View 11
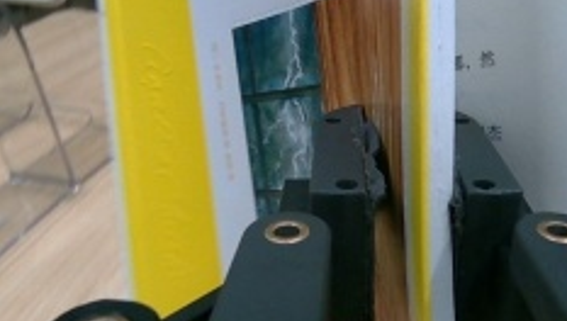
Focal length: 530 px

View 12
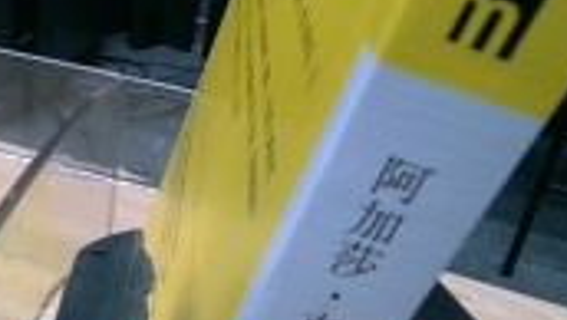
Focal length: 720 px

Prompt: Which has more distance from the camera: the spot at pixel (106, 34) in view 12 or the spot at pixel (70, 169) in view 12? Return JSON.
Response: {"value": "spot at pixel (106, 34) in view 12"}

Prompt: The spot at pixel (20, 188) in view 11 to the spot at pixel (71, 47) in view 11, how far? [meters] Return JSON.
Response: {"value_m": 0.248}

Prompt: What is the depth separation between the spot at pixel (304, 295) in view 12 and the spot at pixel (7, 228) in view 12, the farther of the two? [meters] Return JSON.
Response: {"value_m": 0.094}

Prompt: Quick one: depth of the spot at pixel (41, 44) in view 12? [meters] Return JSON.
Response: {"value_m": 1.566}

